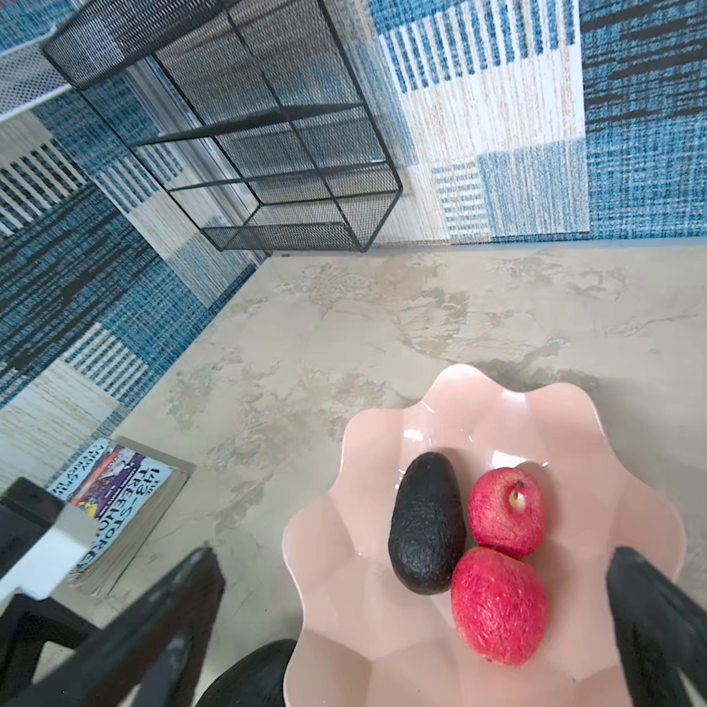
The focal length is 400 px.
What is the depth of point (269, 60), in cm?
52.7
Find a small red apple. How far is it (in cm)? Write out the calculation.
Position in the image: (508, 504)
Edges: (469, 513), (544, 513)
Apparent size = 544 − 469 = 75 px
True size ≈ 4.9 cm
Distance = focal length × true size / apparent size = 400 × 4.9 / 75 = 26.1 cm
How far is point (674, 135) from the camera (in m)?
0.397
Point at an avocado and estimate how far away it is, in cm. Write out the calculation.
Position in the image: (426, 531)
Edges: (392, 517), (465, 529)
Apparent size = √((465 − 392)² + (529 − 517)²) = 74 px
True size ≈ 5.2 cm
Distance = focal length × true size / apparent size = 400 × 5.2 / 74 = 28.1 cm
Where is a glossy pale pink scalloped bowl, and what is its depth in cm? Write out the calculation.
Position in the image: (382, 651)
Edges: (283, 535), (684, 535)
Apparent size = 684 − 283 = 401 px
True size ≈ 25.5 cm
Distance = focal length × true size / apparent size = 400 × 25.5 / 401 = 25.4 cm
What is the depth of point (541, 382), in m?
0.378
